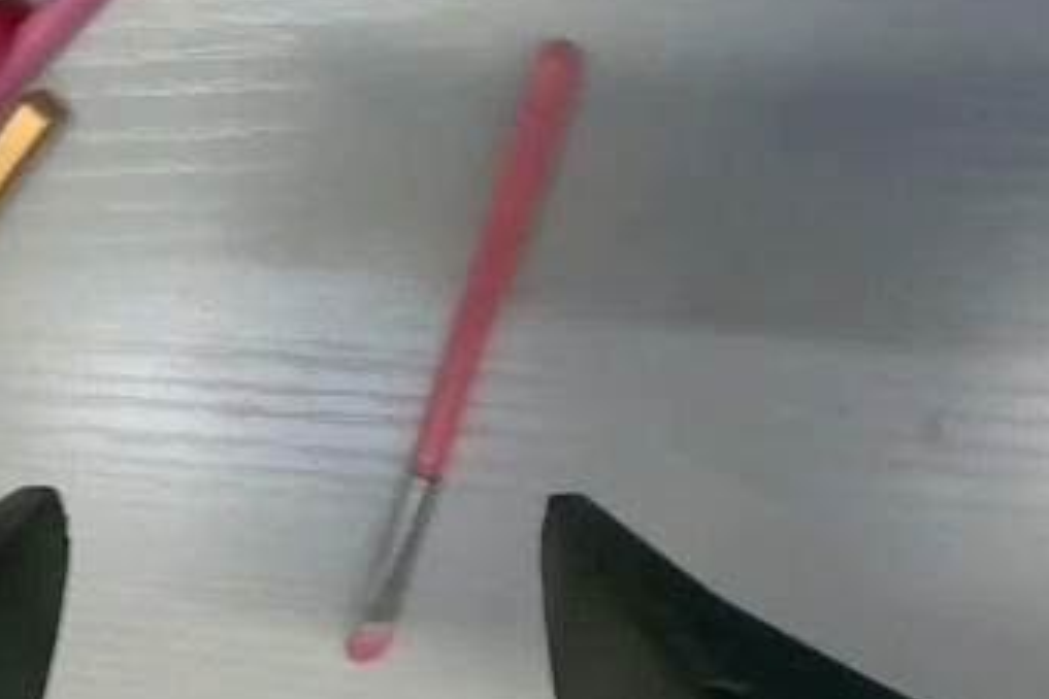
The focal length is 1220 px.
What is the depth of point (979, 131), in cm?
15.7
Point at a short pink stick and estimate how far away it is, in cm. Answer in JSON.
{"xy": [555, 66], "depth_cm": 16.3}
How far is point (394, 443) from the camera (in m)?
0.190
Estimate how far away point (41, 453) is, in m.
0.202
